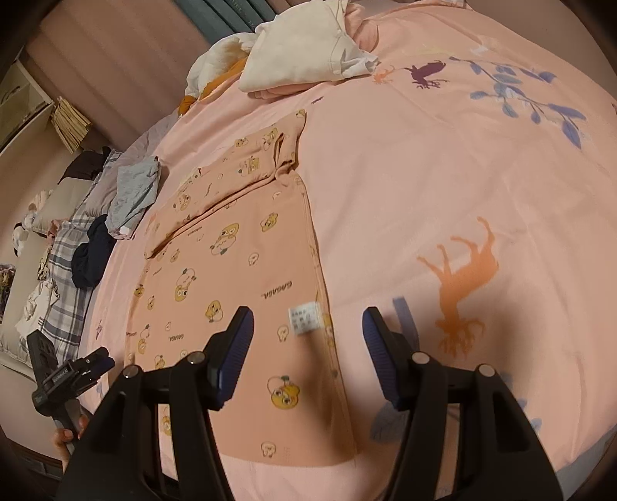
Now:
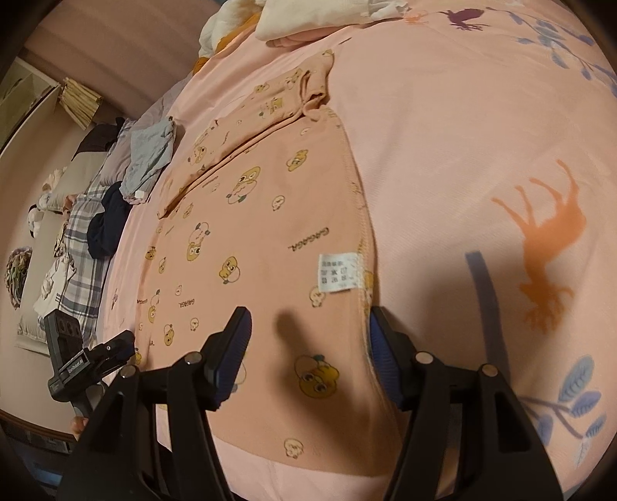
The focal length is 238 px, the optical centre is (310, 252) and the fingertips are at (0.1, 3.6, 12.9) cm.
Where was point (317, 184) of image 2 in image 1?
[284, 245]
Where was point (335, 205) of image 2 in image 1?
[297, 264]
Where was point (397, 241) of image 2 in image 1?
[342, 292]
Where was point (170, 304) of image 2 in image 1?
[160, 339]
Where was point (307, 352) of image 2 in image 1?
[277, 374]
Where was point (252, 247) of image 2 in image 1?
[233, 294]
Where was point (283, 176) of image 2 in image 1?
[257, 235]
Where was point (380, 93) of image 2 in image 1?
[339, 162]
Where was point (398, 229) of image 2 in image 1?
[344, 283]
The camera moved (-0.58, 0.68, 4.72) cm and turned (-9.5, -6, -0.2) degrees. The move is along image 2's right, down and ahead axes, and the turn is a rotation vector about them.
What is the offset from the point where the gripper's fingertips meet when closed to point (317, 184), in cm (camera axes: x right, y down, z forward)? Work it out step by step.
In image 1: (284, 245)
Lens distortion: too large to triangulate
Depth by eye ≈ 16.5 cm
Right of the camera = (x - centre x) · depth / focal length = (317 - 310) · 16.5 / 238 = 0.5 cm
Down from the camera = (y - centre y) · depth / focal length = (184 - 252) · 16.5 / 238 = -4.7 cm
Offset = (right, down, depth) - fingertips = (0.5, -4.7, 16.5) - (0.1, 3.6, 12.9) = (0.4, -8.3, 3.6) cm
Would the fingertips close on that exact spot? no
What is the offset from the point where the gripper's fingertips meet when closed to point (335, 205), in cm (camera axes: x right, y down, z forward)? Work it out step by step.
In image 1: (297, 264)
Lens distortion: small
Corrected for the turn = (297, 264) rotated by (9.5, 6, 0.2) degrees = (322, 224)
Disparity in y = 224 - 205 = 19 px
Pixels from centre = 224 - 252 = -28 px
Depth = (focal length · move down - pixels from centre · move ahead) / disparity = (238 · 0.68 - (-28) · 4.72) / 19 = (161.84 - (-132.16)) / 19 = 294 / 19 = 15.5 cm
Right of the camera = (x - centre x) · depth / focal length = (335 - 310) · 15.5 / 238 = 1.6 cm
Down from the camera = (y - centre y) · depth / focal length = (205 - 252) · 15.5 / 238 = -3.1 cm
Offset = (right, down, depth) - fingertips = (1.6, -3.1, 15.5) - (0.1, 3.6, 12.9) = (1.5, -6.7, 2.6) cm
Would the fingertips close on that exact spot? no
